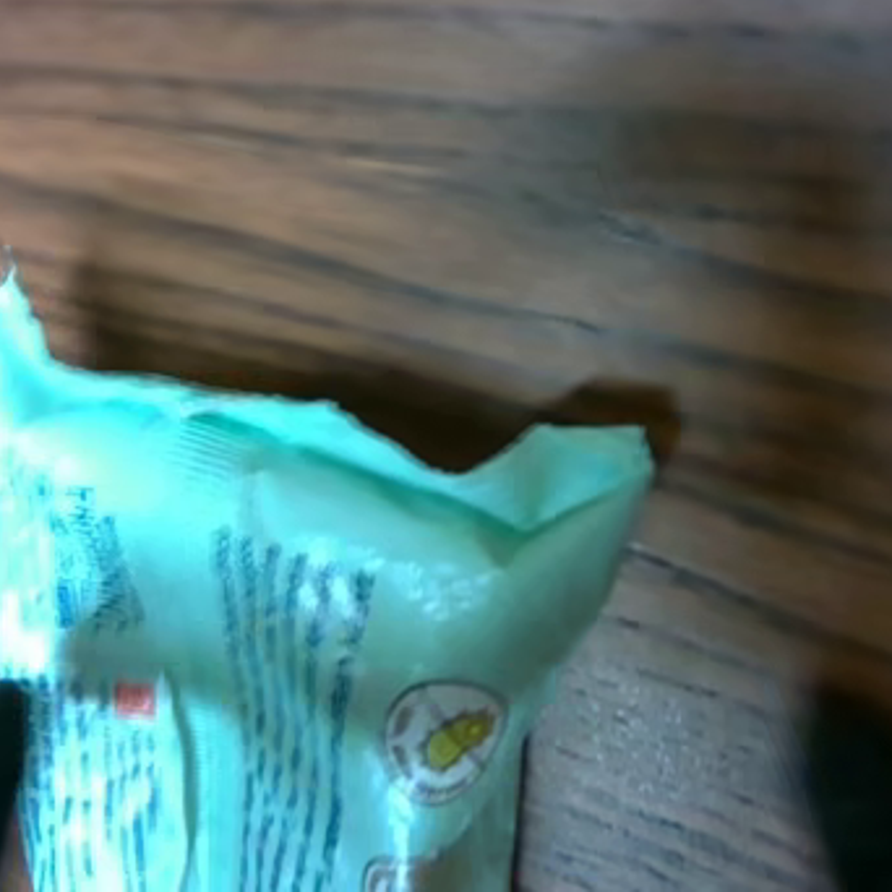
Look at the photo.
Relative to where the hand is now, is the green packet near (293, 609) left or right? Left
